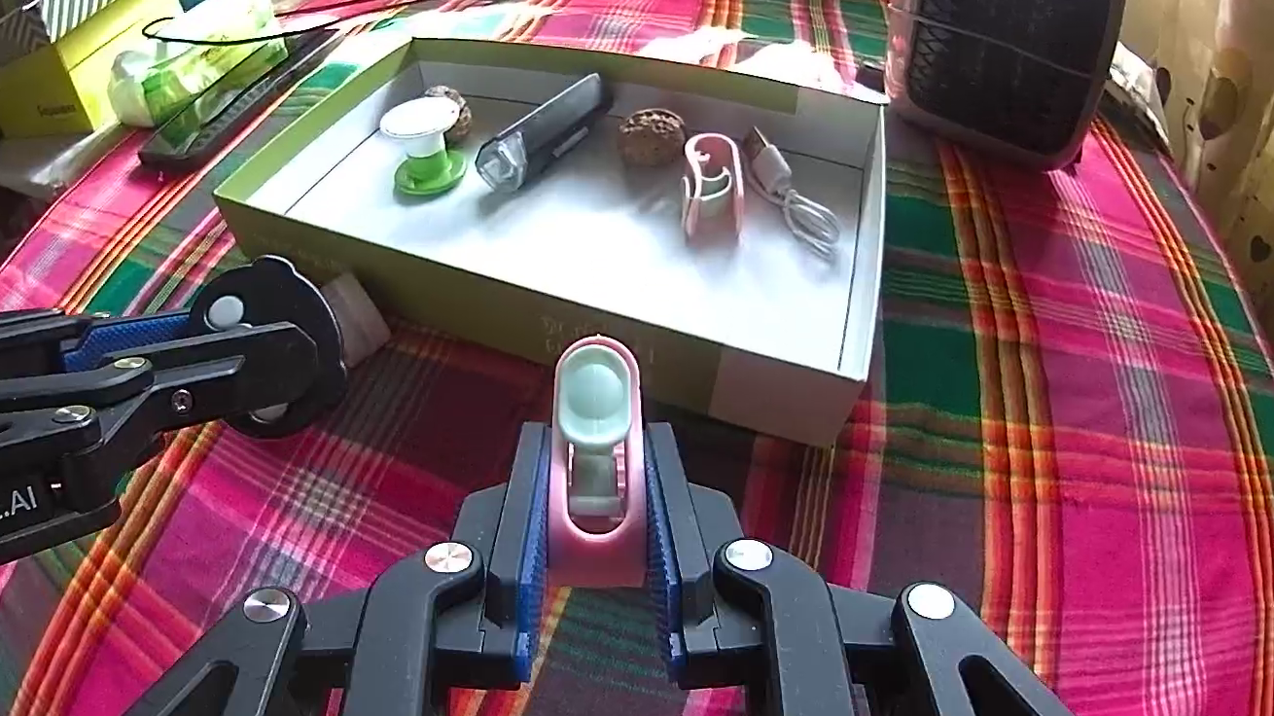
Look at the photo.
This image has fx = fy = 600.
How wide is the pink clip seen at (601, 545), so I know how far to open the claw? 0.7 inches
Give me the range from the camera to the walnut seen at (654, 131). 9.2 inches
